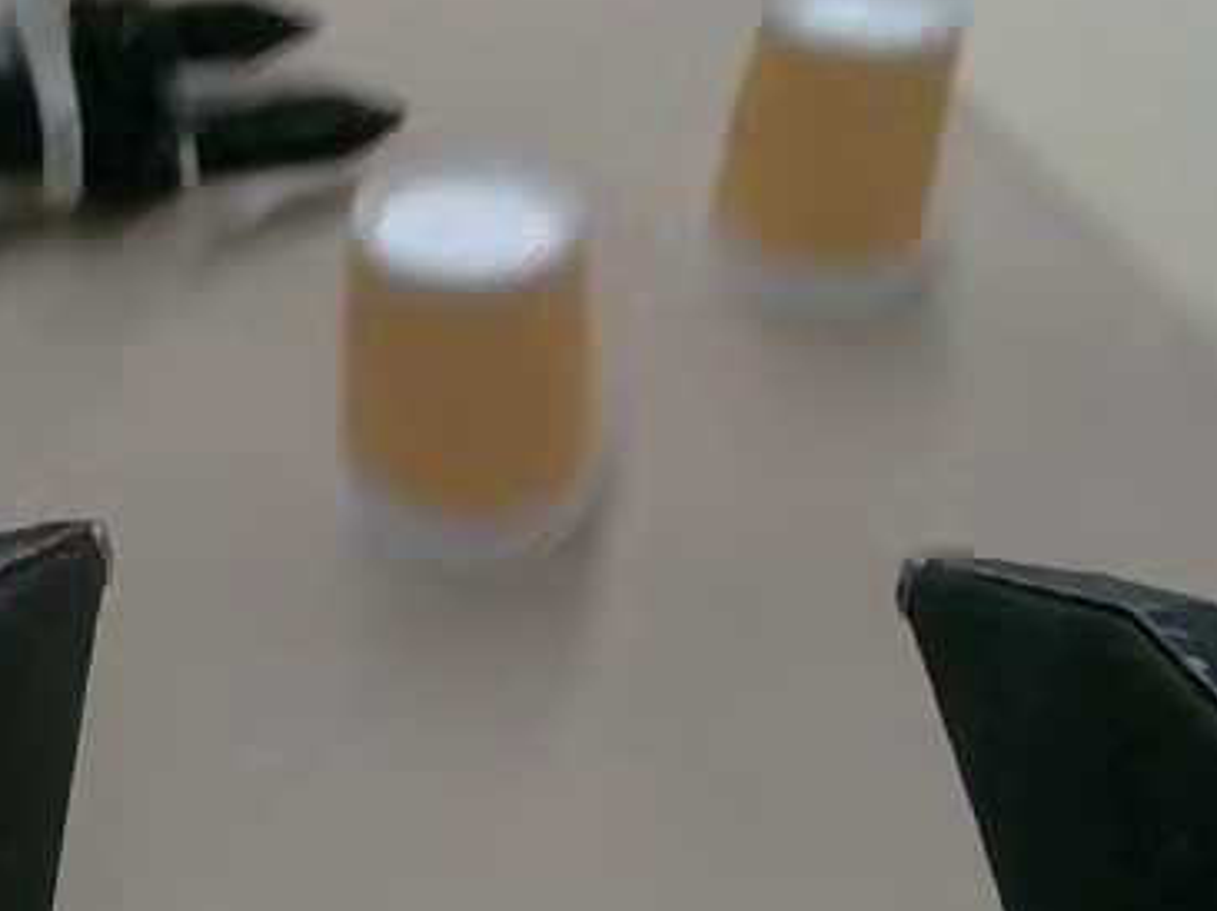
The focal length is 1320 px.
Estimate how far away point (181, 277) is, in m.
0.459
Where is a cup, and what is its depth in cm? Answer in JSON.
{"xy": [467, 357], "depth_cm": 31.6}
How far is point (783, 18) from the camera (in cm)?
37.9
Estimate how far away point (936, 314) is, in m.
0.440
